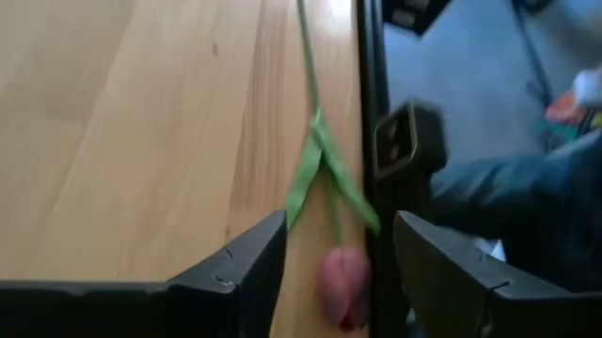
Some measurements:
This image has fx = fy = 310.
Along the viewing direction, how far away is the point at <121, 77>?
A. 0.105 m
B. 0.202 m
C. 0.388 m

B

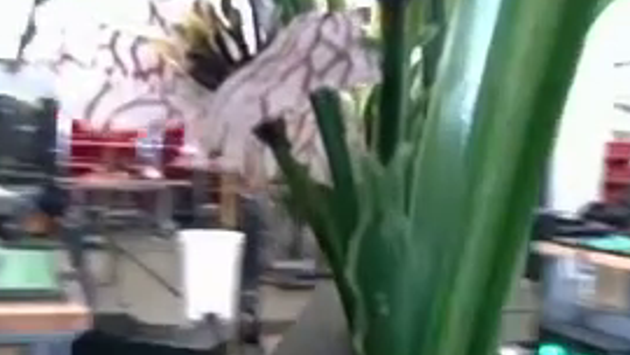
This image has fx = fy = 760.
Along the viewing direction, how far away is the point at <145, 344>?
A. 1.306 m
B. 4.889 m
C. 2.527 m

C

